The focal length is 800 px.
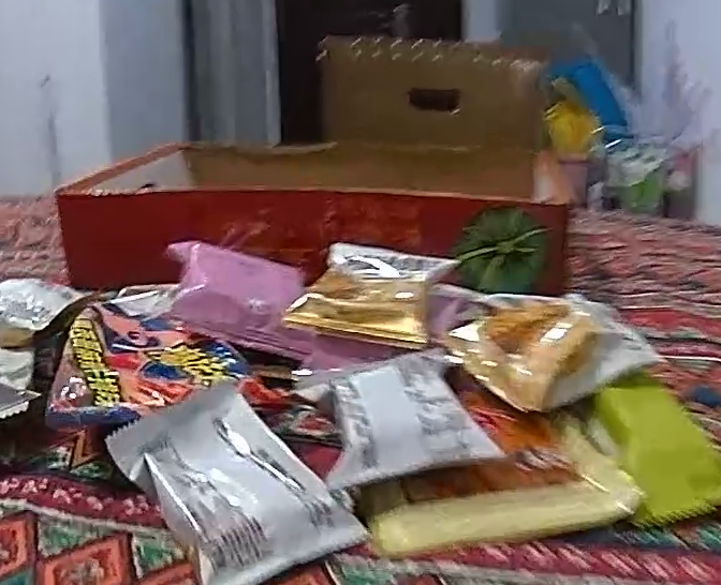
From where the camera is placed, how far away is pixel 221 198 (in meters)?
0.485

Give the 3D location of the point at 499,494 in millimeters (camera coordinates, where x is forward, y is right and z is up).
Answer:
(273, 50, -70)

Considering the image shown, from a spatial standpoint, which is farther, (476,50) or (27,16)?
(27,16)

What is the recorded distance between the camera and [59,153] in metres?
2.975

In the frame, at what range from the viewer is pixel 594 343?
1.060ft

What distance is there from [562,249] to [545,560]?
0.253 metres

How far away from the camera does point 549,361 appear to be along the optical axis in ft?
1.032

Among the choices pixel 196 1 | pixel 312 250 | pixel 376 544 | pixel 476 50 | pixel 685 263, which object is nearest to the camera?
pixel 376 544

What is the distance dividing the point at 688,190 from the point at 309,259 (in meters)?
1.827

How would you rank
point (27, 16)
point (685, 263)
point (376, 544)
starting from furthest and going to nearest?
point (27, 16) > point (685, 263) > point (376, 544)

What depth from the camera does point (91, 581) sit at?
0.229 meters

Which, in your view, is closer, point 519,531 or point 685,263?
point 519,531

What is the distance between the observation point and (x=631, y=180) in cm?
201.5

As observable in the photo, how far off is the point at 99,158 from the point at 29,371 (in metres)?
2.816

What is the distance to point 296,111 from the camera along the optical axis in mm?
5033

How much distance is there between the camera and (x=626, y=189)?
2035 mm

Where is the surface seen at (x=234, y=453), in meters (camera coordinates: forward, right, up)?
(0.269, -0.043, -0.055)

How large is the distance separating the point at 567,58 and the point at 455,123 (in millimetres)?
1912

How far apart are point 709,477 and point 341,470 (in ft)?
0.456

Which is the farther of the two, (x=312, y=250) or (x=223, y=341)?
(x=312, y=250)

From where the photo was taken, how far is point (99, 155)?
295.8cm

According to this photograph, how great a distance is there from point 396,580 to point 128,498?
0.351 feet

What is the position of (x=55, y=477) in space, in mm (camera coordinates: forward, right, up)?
(288, -118, -70)
